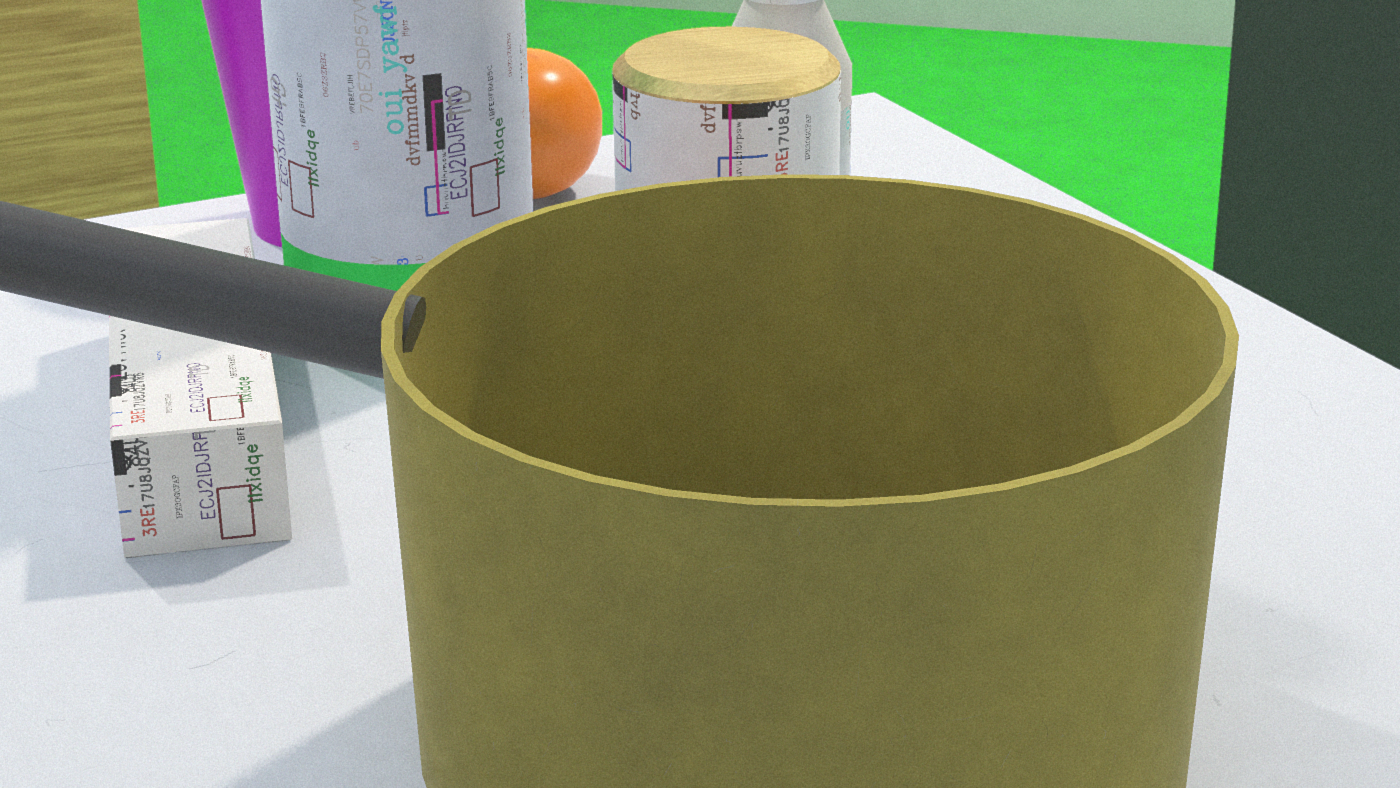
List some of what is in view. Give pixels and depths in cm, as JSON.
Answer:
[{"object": "pot", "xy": [765, 399], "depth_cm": 68.7}]

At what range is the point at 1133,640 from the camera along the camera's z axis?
0.529 metres

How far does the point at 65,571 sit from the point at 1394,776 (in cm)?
37.1

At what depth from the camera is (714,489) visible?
2.281ft

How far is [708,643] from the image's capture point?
50.0 cm

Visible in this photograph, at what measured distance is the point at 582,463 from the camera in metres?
0.673

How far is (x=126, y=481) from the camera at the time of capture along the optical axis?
27.51 inches

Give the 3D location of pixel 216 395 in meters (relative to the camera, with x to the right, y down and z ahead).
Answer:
(-0.143, 0.000, 0.719)

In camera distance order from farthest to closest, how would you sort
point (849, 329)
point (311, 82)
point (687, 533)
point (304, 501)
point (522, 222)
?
point (311, 82), point (304, 501), point (849, 329), point (522, 222), point (687, 533)

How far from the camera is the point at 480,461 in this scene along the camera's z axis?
0.512m

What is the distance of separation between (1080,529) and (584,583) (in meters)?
0.103

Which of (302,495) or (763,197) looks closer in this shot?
(763,197)

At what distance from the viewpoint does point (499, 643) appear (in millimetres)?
530

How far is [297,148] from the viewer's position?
2.653 ft

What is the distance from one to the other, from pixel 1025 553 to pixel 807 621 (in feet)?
0.154

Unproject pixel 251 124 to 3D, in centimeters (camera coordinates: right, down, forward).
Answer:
(-16.9, -10.2, 91.7)

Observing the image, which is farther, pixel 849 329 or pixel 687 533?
pixel 849 329

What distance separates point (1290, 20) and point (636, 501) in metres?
2.054
